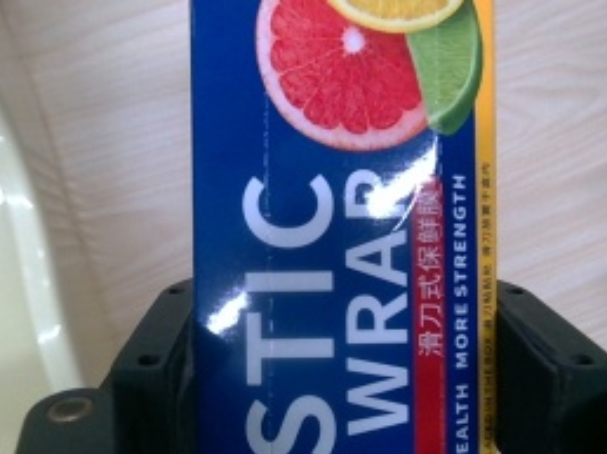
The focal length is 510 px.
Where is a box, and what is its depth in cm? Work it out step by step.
Position in the image: (347, 175)
Edges: (196, 283), (494, 281)
Size in the image = √((494 − 196)² + (283 − 281)²) = 298 px
True size ≈ 5.0 cm
Depth = focal length × true size ÷ size in the image = 510 × 5.0 ÷ 298 = 8.6 cm
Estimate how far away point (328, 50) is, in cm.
8.3
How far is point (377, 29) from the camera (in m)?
0.083
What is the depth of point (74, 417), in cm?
6.6
